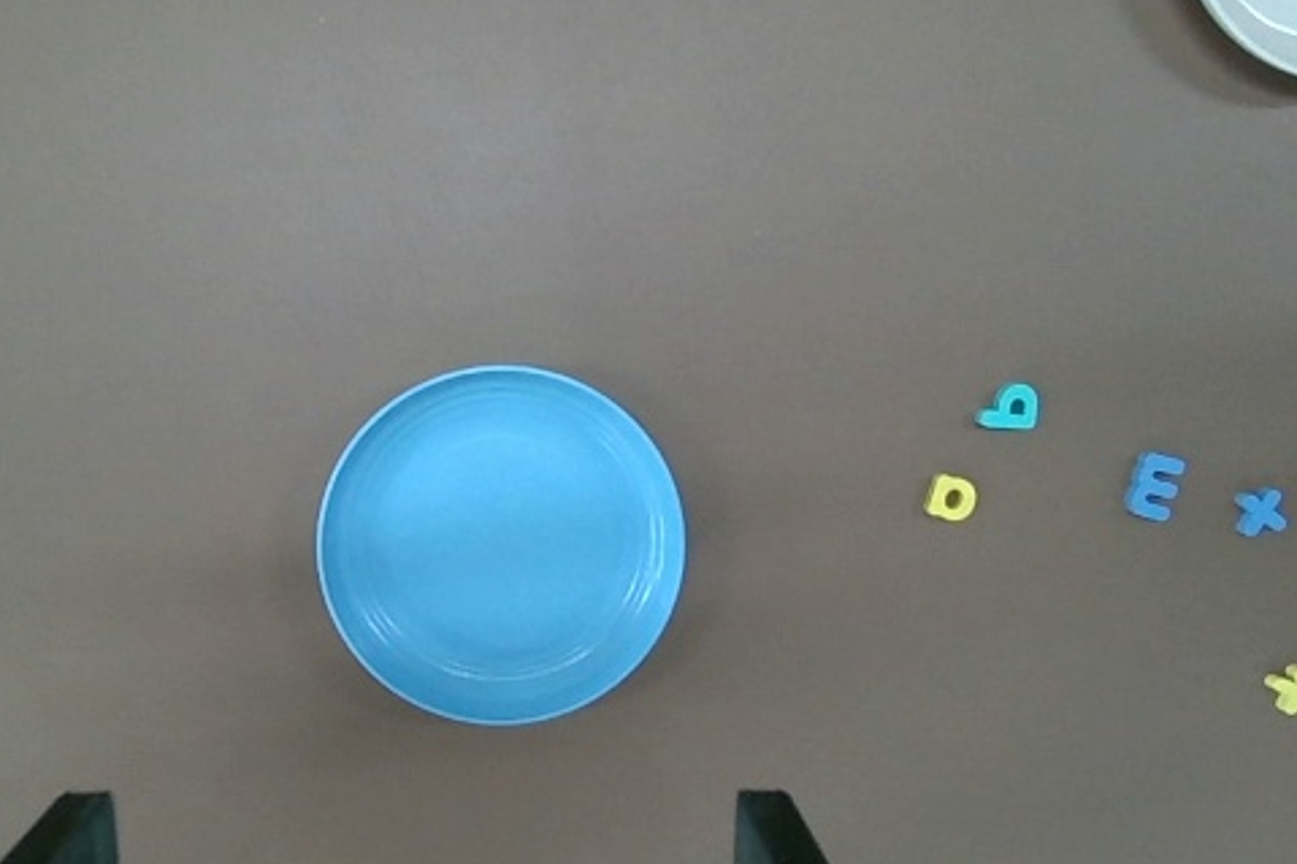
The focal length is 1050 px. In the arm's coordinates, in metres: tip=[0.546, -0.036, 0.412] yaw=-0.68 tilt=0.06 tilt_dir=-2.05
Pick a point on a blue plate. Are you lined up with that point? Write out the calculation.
Blue plate: at (502, 529)
Spot straight below the gripper: (468, 425)
Offset right in the image ~ 0.017 m
Offset up in the image ~ -0.059 m
Image right, in the arm's axes = (cos(yaw), sin(yaw)) = (cos(-0.68), sin(-0.68)) = (0.778, -0.629)
Image up, in the arm's axes = (-sin(yaw), cos(yaw)) = (0.629, 0.778)
Move = offset right * image right + offset up * image up = 0.017 * (0.778, -0.629) + (-0.059) * (0.629, 0.778) = (-0.024, -0.057) m
Goal = tip + move = (0.546, -0.036) + (-0.024, -0.057) = (0.522, -0.093) m
Length of the move = sqrt((-0.024)**2 + (-0.057)**2) = 0.062 m
Lined up (within 0.02 m)? 0.062 >= 0.02, so no
